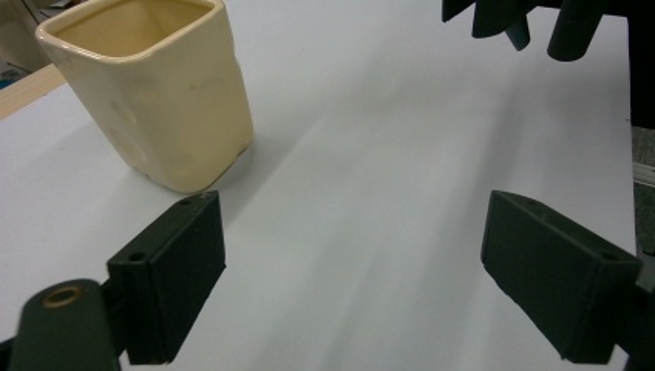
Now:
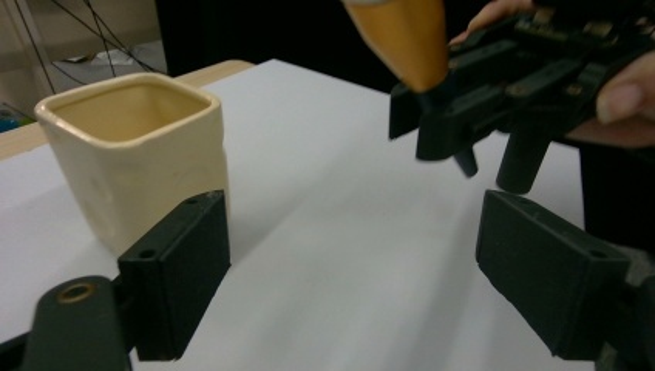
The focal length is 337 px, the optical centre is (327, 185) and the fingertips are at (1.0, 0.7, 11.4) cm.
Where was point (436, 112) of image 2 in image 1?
out of view
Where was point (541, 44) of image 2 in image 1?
out of view
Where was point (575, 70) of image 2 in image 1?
out of view
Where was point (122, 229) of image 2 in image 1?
[154, 153]
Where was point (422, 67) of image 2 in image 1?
out of view
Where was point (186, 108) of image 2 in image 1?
[188, 17]
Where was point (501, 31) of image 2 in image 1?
out of view
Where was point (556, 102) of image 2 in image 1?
out of view
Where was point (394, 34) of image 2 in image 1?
out of view
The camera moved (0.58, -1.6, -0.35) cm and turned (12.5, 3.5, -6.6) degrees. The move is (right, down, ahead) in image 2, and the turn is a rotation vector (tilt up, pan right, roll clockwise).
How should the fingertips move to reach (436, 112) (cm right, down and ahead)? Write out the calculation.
Same point in image 1: out of view, so can't triangulate
Depth ≈ 13.1 cm
Right of the camera = (x − centre x) × depth ÷ focal length = (436 − 327) × 13.1 ÷ 337 = 4.2 cm
Down from the camera = (y − centre y) × depth ÷ focal length = (112 − 185) × 13.1 ÷ 337 = -2.8 cm
From the fingertips = (right, down, depth) − fingertips = (4.2, -2.8, 13.1) − (1.0, 0.7, 11.4) = (3.2, -3.5, 1.7) cm
Between the fingers? no
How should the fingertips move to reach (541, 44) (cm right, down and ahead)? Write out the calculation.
Same point in image 1: out of view, so can't triangulate
Depth ≈ 16.9 cm
Right of the camera ≈ 10.9 cm
Down from the camera ≈ -7.2 cm
From the fingertips = (right, down, depth) − fingertips = (10.9, -7.2, 16.9) − (1.0, 0.7, 11.4) = (9.9, -7.9, 5.5) cm
Between the fingers? no
